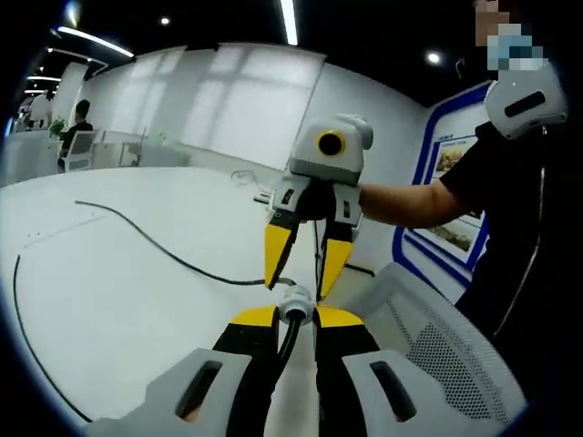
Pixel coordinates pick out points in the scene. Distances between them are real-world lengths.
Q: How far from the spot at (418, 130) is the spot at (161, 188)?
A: Approximately 2.839 meters
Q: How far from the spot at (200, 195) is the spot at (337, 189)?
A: Approximately 0.840 meters
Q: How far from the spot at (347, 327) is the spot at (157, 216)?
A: Approximately 0.599 meters
